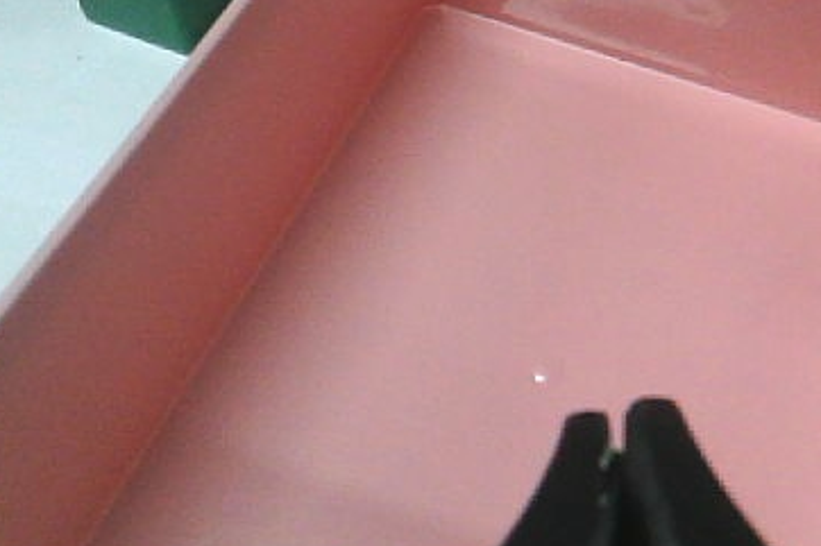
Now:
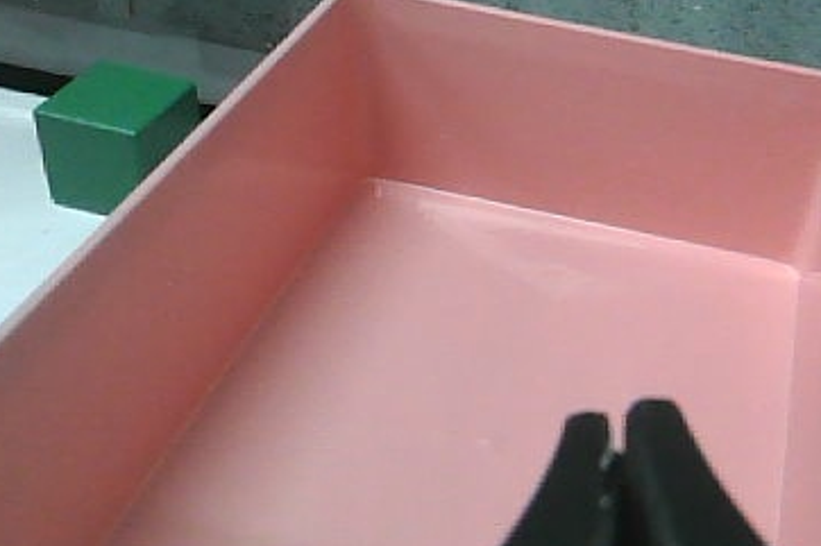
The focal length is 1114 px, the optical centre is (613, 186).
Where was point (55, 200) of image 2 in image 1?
[88, 17]
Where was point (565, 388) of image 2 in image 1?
[635, 305]
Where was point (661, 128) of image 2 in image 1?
out of view
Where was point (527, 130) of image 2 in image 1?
out of view
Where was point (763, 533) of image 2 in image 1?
out of view
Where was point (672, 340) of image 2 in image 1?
[760, 249]
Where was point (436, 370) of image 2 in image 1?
[495, 273]
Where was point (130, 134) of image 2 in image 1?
out of view
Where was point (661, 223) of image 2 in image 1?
[763, 92]
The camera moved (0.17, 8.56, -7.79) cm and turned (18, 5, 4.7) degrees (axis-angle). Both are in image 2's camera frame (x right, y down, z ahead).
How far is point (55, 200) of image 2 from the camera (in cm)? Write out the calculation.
Same point in image 1: (88, 17)
Lens distortion: small
Without the rotation = (88, 17) rotated by (-18, -5, -4.7) degrees = (-40, 421)
Parallax in y = 421 - 200 = 221 px
Pixels from centre = 421 - 186 = 235 px
Depth = (focal length × move down - pixels from centre × move ahead) / parallax = (1114 × 8.56 - 235 × (-7.79)) / 221 = (9535.84 - (-1830.65)) / 221 = 11366.49 / 221 = 51.4 cm
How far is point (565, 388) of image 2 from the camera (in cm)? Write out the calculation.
Same point in image 1: (635, 305)
Lens distortion: small
Without the rotation = (635, 305) rotated by (-18, -5, -4.7) degrees = (560, 686)
Parallax in y = 686 - 388 = 298 px
Pixels from centre = 686 - 186 = 500 px
Depth = (focal length × move down - pixels from centre × move ahead) / parallax = (1114 × 8.56 - 500 × (-7.79)) / 298 = (9535.84 - (-3895)) / 298 = 13430.84 / 298 = 45.1 cm
